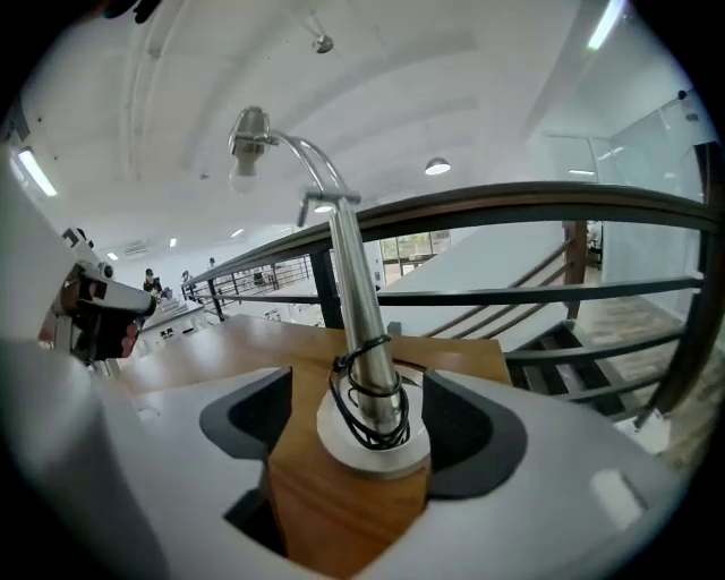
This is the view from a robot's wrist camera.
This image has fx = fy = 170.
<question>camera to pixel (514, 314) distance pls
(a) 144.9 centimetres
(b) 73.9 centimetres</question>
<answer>a</answer>
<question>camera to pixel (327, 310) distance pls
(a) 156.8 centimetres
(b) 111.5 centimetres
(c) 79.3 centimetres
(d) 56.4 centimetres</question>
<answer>d</answer>
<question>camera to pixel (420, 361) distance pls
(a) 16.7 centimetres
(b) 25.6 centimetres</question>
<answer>b</answer>
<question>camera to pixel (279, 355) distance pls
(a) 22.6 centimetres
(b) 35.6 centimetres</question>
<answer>b</answer>
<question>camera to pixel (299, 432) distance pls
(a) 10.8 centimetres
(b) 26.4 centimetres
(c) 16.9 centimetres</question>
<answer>c</answer>
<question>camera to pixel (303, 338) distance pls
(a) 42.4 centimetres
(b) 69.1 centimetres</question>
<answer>a</answer>
